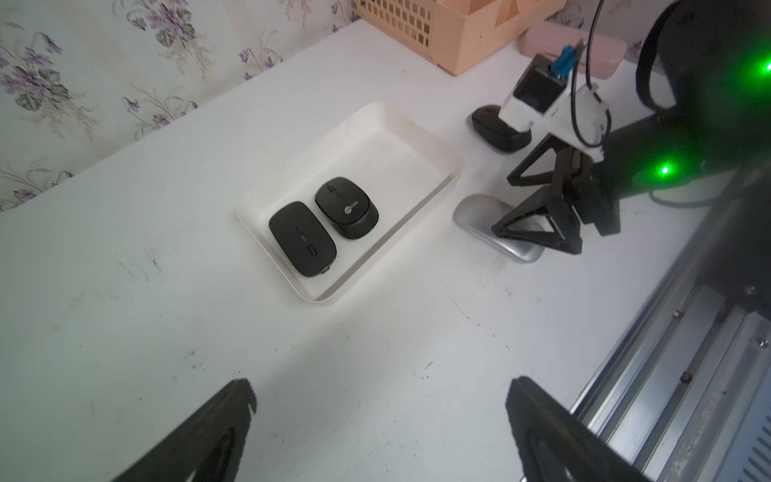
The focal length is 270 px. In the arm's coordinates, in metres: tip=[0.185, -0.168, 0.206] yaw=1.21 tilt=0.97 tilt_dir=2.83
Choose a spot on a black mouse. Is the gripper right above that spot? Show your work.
Black mouse: at (343, 203)
Going straight down, the gripper lands at: (395, 392)
Error right in the image ≈ -0.060 m
Error up in the image ≈ 0.205 m
Image right, in the arm's axes = (cos(yaw), sin(yaw)) = (cos(1.21), sin(1.21)) = (0.353, 0.936)
Image up, in the arm's axes = (-sin(yaw), cos(yaw)) = (-0.936, 0.353)
Move = error right × image right + error up × image up = -0.060 × (0.353, 0.936) + 0.205 × (-0.936, 0.353) = (-0.213, 0.016) m
New position = tip + move = (0.185, -0.168) + (-0.213, 0.016) = (-0.028, -0.152) m
Length of the move = √((-0.213)² + 0.016²) = 0.214 m
Lined up (within 0.02 m)? 0.214 ≥ 0.02, so no
